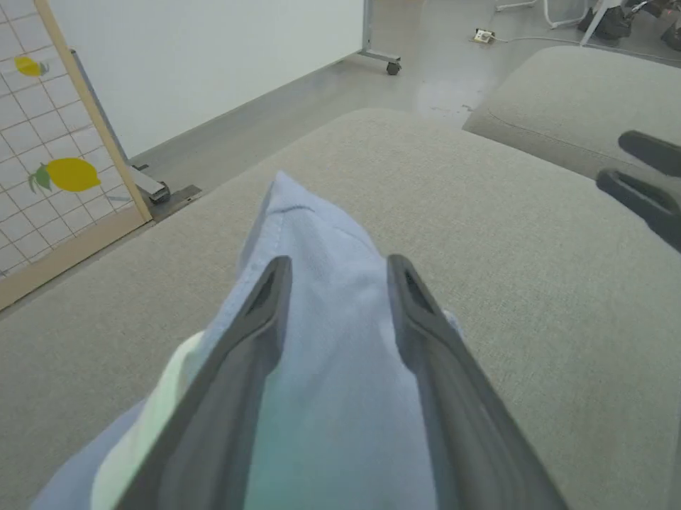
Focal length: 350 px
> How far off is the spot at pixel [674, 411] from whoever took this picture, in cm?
27.9 cm
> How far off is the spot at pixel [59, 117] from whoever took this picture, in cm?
61.6 cm
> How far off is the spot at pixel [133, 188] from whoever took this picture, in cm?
81.7 cm
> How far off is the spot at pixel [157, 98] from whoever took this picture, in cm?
92.8 cm
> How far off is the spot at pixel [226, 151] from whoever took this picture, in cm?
112.5 cm
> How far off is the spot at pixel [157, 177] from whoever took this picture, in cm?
99.3 cm
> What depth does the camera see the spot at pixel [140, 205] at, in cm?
85.6 cm
